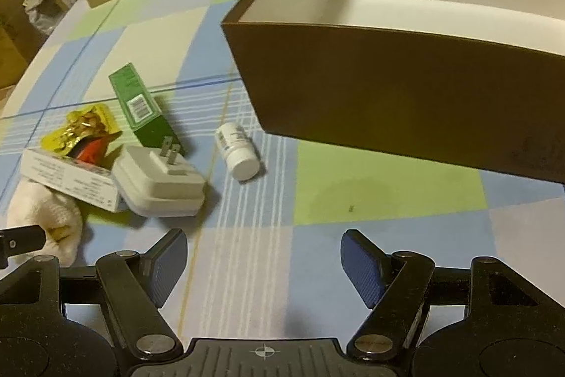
**Between saying the brown box near (459, 40) is on the photo's right and saying it is on the photo's left, which is accurate, the second or the first?**
The first

**If the brown box near (459, 40) were slid sideways to the farther side edge of the photo, which edge would it reach, right or left?**
Left

